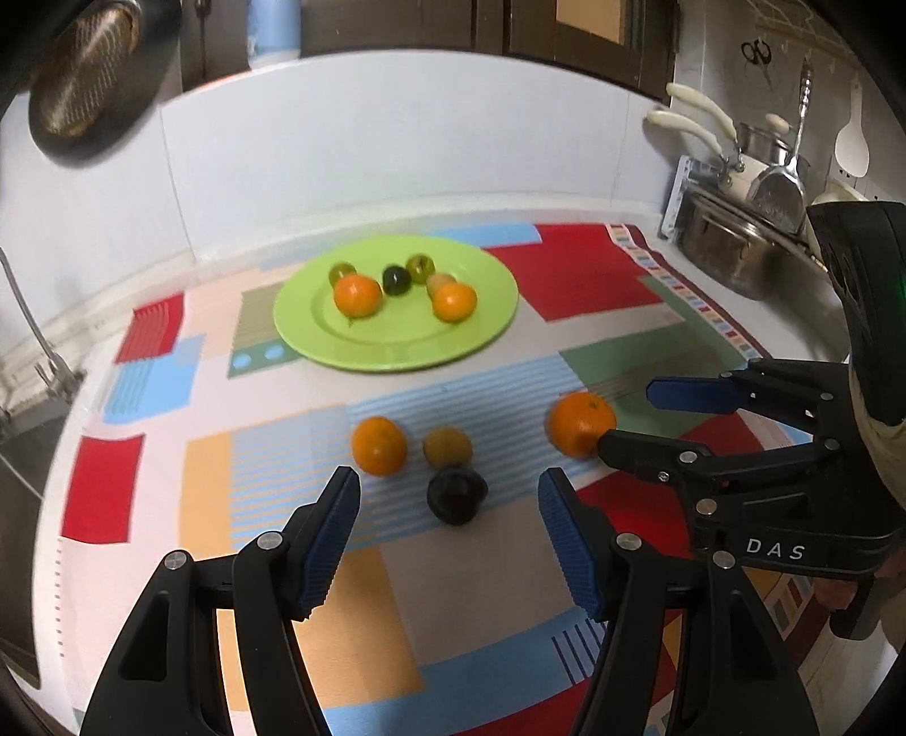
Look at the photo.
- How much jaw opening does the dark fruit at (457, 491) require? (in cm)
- approx. 2.8 centimeters
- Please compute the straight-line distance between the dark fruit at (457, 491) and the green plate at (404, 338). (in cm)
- approx. 14.3 centimeters
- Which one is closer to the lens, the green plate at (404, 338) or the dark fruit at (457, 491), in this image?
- the dark fruit
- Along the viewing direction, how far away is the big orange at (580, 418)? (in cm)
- approx. 18.5 centimeters
